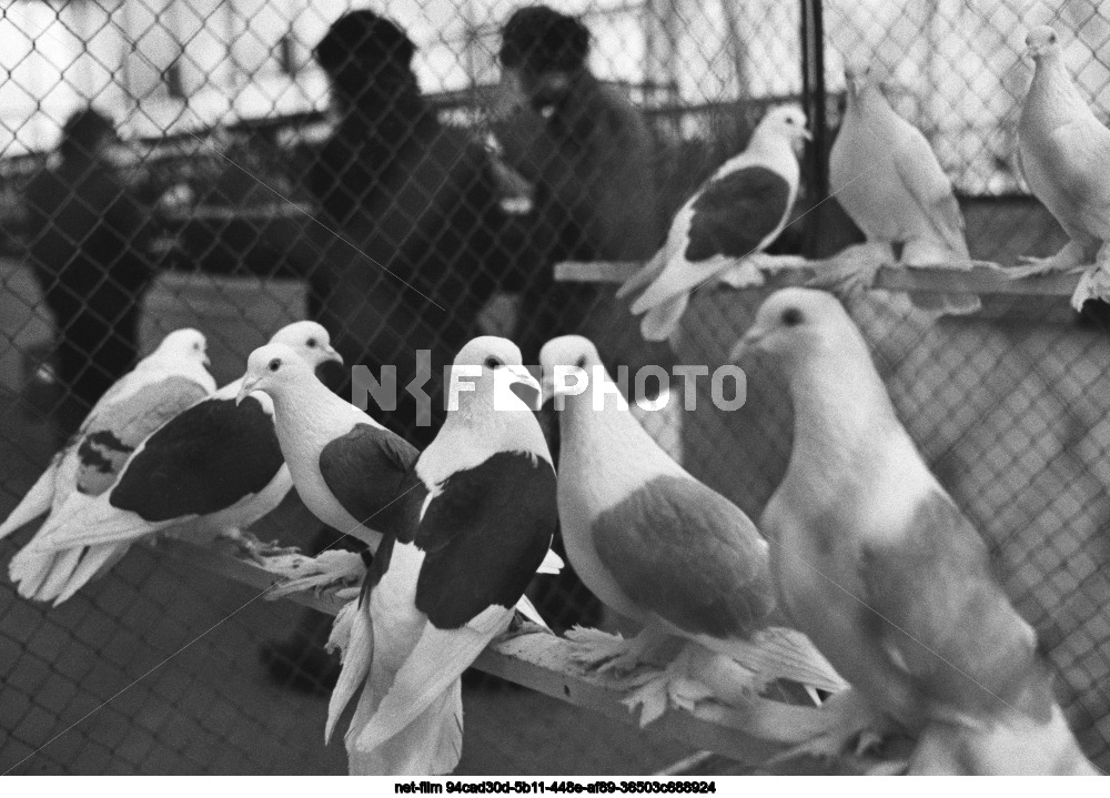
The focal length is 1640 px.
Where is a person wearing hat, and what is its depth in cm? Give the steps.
Location: (401, 216)
Edge pixels: (367, 10), (431, 440)
Span in the image = √((431 − 367)² + (440 − 10)²) = 435 px
Real span ≈ 95.0 cm
Depth = focal length × real span ÷ span in the image = 1640 × 95.0 ÷ 435 = 358.2 cm
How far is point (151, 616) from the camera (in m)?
3.719
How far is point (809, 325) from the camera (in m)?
3.373
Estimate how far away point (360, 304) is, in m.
3.592
